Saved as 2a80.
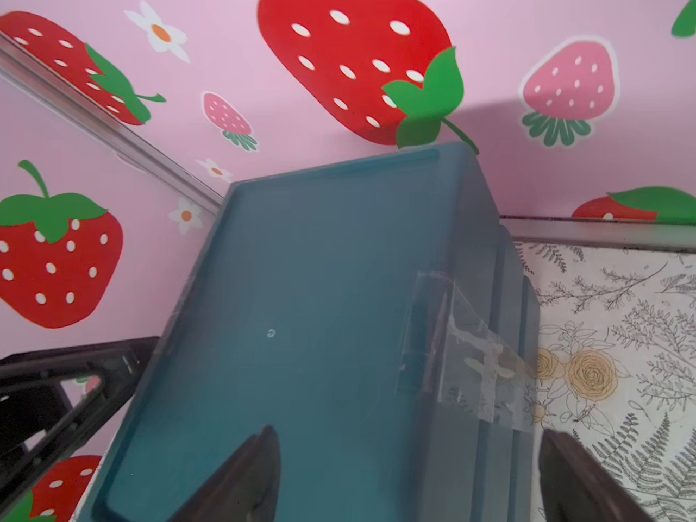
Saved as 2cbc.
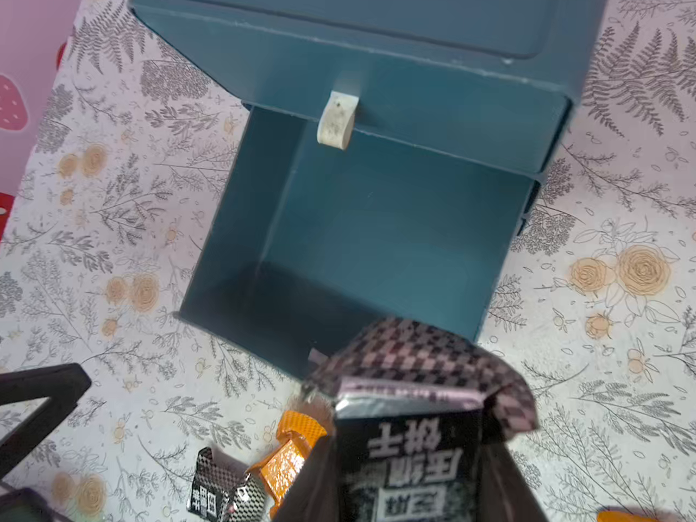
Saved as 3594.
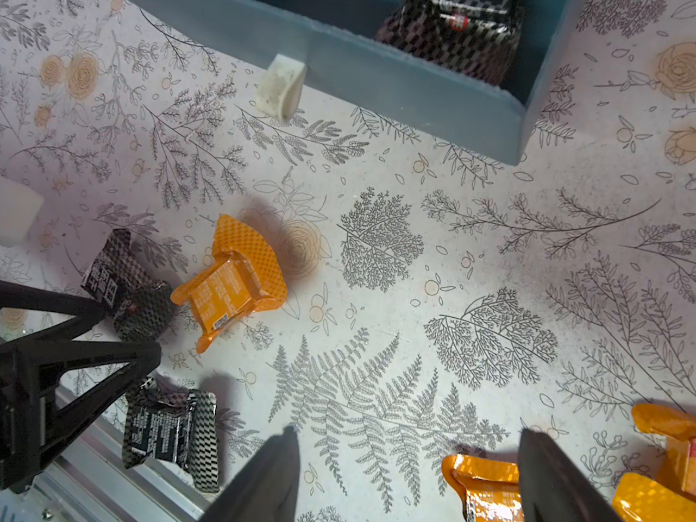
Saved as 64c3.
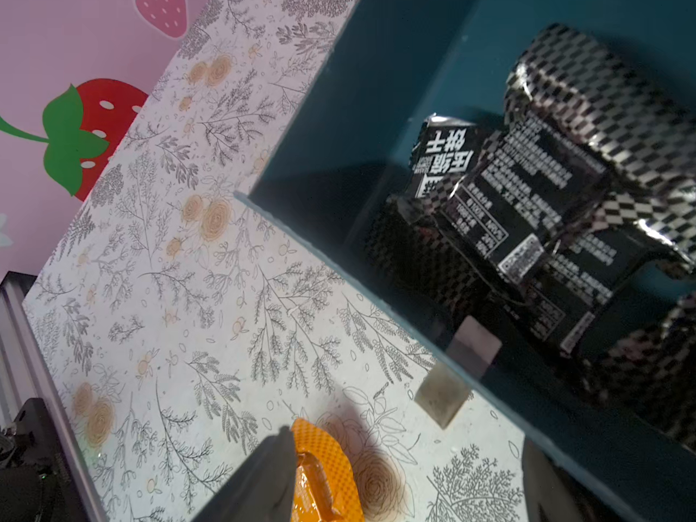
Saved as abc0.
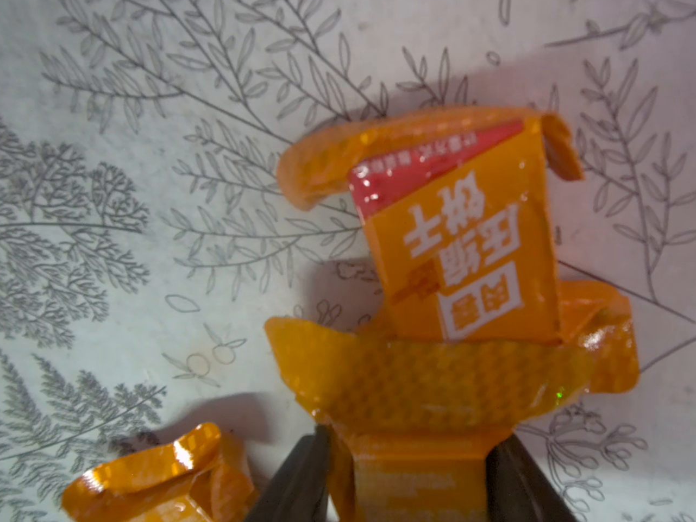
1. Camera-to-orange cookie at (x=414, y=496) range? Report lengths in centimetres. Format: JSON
{"answer_cm": 8.0}
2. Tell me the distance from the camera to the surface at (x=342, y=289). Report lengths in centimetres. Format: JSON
{"answer_cm": 9.5}
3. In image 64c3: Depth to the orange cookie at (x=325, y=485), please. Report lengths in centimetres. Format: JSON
{"answer_cm": 22.4}
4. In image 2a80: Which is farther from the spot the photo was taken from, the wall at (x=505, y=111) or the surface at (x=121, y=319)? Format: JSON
{"answer": "surface at (x=121, y=319)"}
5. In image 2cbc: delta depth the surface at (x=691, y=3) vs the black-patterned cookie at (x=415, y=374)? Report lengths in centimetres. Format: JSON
{"answer_cm": 19.2}
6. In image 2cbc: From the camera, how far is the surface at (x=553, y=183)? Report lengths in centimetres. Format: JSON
{"answer_cm": 29.9}
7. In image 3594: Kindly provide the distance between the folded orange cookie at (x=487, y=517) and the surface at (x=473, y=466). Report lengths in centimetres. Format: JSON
{"answer_cm": 2.3}
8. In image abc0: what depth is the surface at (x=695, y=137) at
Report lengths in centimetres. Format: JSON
{"answer_cm": 6.5}
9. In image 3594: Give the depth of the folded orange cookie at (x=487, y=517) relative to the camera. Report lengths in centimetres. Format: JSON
{"answer_cm": 19.0}
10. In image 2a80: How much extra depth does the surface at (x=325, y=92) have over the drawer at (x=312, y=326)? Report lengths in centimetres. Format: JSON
{"answer_cm": 18.7}
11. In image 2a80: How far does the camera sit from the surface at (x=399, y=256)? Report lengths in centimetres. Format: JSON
{"answer_cm": 17.0}
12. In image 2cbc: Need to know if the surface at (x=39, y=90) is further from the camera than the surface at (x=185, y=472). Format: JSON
{"answer": true}
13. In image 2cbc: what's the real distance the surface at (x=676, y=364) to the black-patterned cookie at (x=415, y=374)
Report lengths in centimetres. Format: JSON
{"answer_cm": 30.0}
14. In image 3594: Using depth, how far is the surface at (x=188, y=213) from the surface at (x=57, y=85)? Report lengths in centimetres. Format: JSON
{"answer_cm": 19.2}
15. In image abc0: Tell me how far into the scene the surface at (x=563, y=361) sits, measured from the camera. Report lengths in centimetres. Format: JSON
{"answer_cm": 7.0}
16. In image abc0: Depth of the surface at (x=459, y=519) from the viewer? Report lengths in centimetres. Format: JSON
{"answer_cm": 7.9}
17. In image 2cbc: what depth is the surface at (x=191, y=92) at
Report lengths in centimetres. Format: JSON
{"answer_cm": 46.9}
